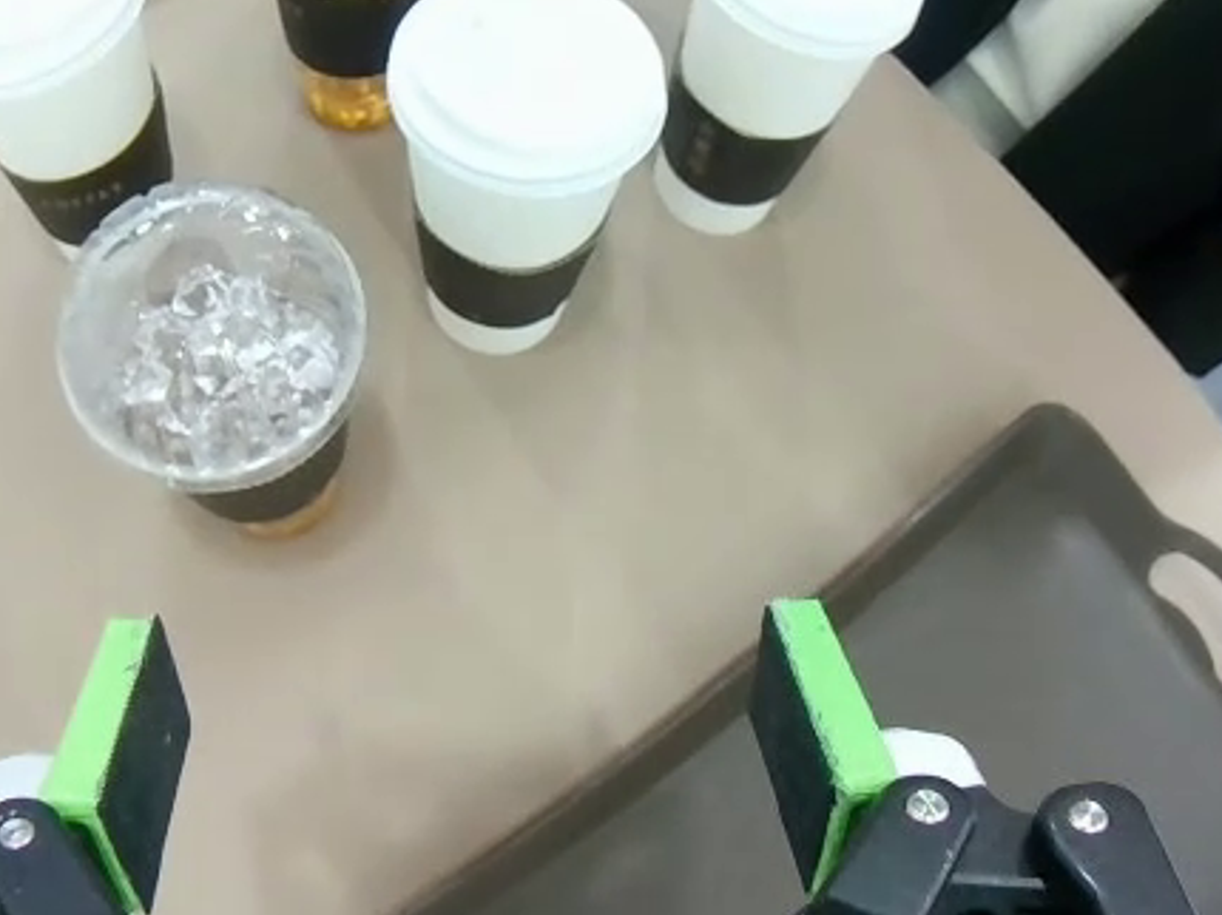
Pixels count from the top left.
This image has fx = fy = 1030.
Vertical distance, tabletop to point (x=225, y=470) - 0.153 m.
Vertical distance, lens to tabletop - 0.413 m.
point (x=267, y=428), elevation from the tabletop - 0.154 m.
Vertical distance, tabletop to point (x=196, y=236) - 0.156 m.
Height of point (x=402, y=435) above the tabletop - 0.000 m.
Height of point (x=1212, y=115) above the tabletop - 0.099 m.
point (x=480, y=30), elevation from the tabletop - 0.167 m.
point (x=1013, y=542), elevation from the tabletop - 0.000 m.
